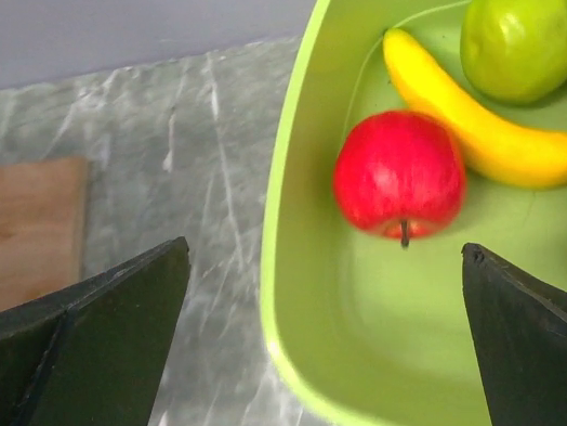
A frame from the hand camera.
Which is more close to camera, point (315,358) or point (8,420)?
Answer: Point (8,420) is closer to the camera.
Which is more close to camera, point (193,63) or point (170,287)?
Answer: Point (170,287) is closer to the camera.
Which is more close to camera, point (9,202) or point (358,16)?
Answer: Point (358,16) is closer to the camera.
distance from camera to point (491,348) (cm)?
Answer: It's 11.4 cm away.
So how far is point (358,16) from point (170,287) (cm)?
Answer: 22.1 cm or so.
